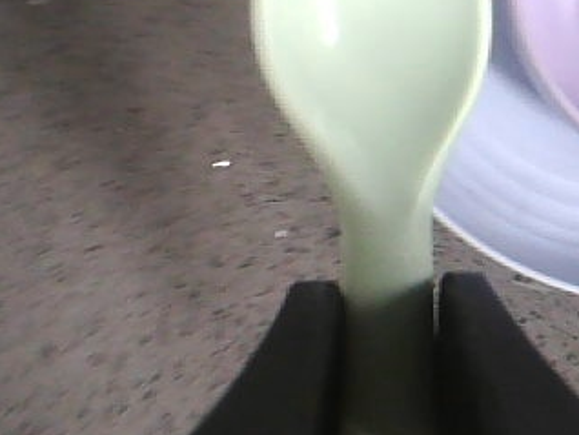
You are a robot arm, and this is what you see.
pixel column 426, row 124 depth (from camera) = 0.12 m
estimated 3D distance, pixel column 292, row 401 to pixel column 268, row 150 = 0.23 m
deeper of pixel column 405, row 381 and pixel column 40, row 410 = Pixel column 40, row 410
distance pixel column 426, row 124 to pixel column 405, row 381 = 0.03 m
pixel column 401, row 13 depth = 0.12 m
closer one (pixel column 272, row 0, pixel column 292, row 401) = Pixel column 292, row 401
viewer distance to pixel column 268, row 150 = 0.32 m
